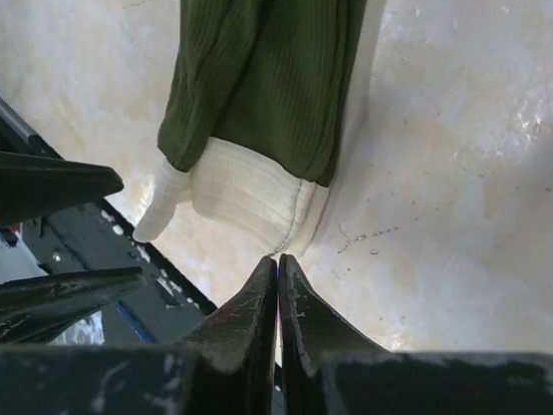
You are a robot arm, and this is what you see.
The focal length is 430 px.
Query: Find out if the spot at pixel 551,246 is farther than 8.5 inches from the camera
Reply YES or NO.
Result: NO
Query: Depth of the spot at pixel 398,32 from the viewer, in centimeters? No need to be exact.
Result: 15 centimeters
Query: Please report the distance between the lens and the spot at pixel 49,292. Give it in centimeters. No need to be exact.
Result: 12 centimeters
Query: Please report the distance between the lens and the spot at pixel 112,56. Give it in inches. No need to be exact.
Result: 11 inches
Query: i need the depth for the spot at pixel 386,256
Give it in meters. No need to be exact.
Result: 0.18 meters
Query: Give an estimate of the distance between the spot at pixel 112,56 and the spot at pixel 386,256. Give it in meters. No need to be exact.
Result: 0.21 meters
